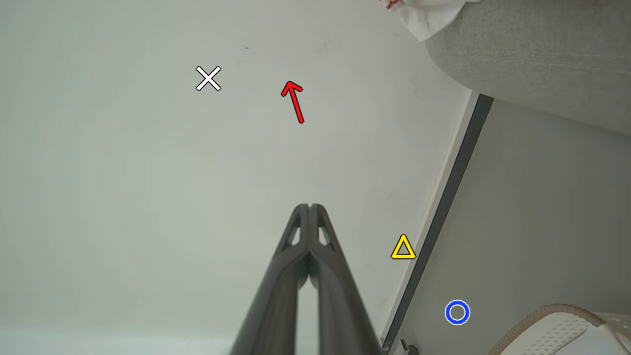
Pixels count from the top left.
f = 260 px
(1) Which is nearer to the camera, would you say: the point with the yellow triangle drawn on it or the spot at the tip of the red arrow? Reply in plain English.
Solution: That would be the spot at the tip of the red arrow.
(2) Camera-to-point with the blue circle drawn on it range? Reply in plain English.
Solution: Around 70.0 cm.
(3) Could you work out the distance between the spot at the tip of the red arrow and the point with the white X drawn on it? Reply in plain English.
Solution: Close to 17.9 cm.
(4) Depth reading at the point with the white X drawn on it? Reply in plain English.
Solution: Maybe 57.6 cm.
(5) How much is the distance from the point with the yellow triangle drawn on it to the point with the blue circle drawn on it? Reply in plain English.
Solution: The distance is about 23.3 cm.
